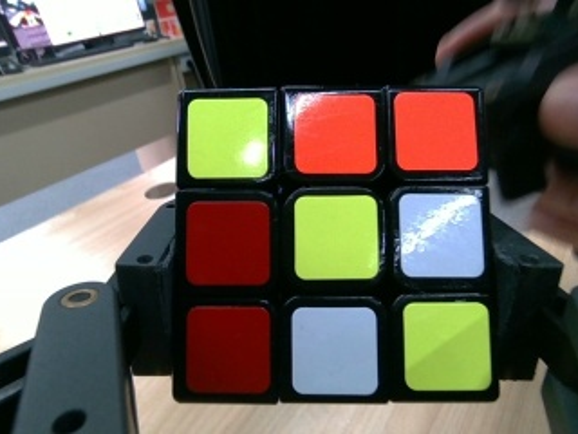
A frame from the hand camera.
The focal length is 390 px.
(1) Test: the colour cube at 336,311 width greater than 2.8 cm?
Solution: Yes
(2) For this image, determine the depth of the colour cube at 336,311. Measure in centimeters. Number only.
Solution: 7.4
